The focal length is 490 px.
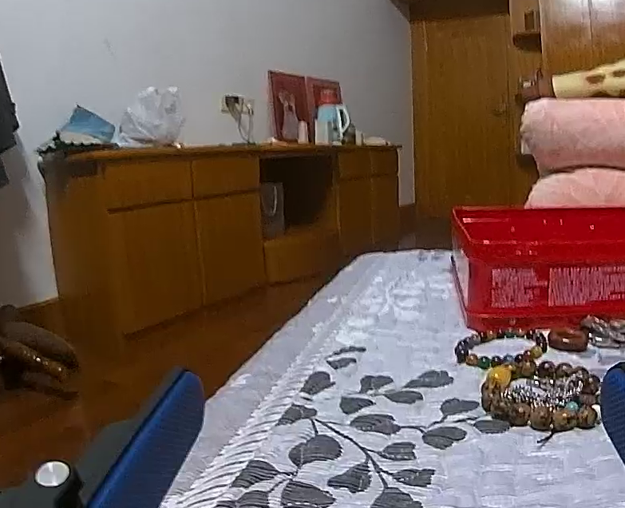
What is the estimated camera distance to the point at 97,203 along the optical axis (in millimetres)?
1505

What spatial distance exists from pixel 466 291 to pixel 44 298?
1.831 m

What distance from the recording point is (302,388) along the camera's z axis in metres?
0.284

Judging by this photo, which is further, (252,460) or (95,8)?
(95,8)

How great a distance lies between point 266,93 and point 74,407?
2015 millimetres

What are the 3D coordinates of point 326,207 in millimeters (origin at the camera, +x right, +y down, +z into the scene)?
(70, -245, 2583)

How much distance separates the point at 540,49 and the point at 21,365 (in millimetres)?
3922

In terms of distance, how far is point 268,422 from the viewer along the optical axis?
24.4cm

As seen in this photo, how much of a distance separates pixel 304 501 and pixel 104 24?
7.017ft

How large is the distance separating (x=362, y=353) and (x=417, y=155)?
4152mm

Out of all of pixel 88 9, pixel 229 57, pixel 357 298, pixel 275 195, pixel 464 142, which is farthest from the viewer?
pixel 464 142

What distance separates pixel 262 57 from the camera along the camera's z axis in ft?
8.685

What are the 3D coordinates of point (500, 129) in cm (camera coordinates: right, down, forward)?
(153.3, -103.0, 376.1)

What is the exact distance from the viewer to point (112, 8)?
181.7 cm

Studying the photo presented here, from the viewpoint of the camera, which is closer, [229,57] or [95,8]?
[95,8]

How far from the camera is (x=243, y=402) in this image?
0.269 metres

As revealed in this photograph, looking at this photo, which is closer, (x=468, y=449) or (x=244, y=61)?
(x=468, y=449)

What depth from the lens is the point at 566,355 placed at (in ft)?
0.943

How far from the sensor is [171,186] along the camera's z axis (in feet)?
5.555

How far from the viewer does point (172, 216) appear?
1711 mm

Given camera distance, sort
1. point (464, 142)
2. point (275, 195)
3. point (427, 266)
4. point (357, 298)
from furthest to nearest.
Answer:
point (464, 142) > point (275, 195) > point (427, 266) > point (357, 298)

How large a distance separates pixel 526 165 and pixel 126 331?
10.836 ft

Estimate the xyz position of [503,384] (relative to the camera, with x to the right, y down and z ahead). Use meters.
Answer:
(0.106, 0.076, 0.257)
